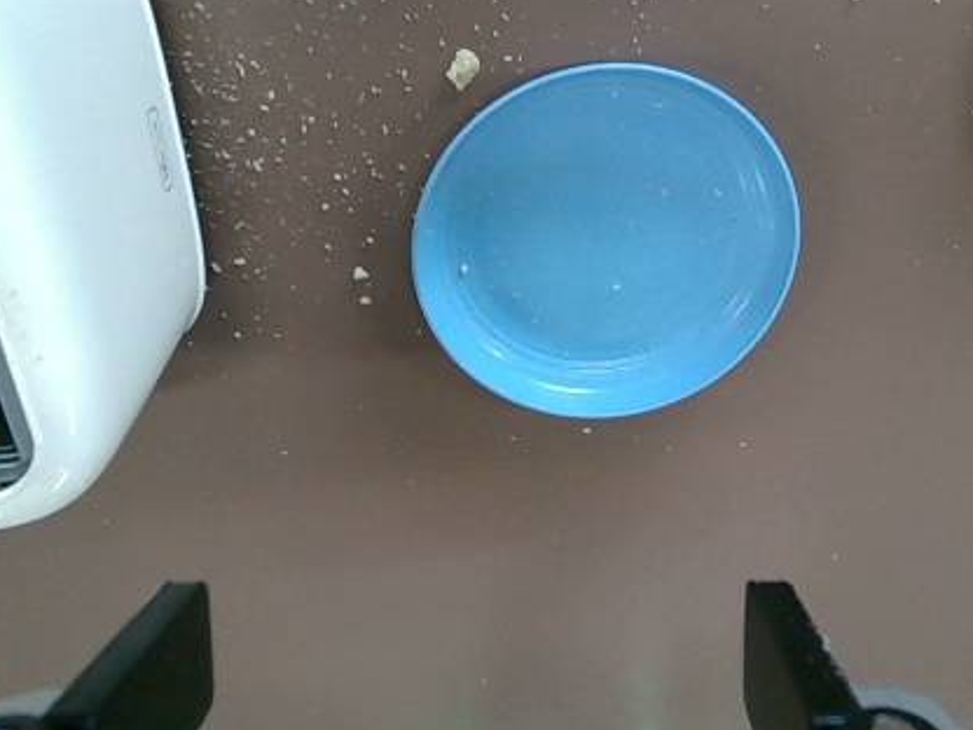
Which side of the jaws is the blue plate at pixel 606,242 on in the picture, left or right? right
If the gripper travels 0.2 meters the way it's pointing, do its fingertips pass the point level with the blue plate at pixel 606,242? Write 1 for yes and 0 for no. 0
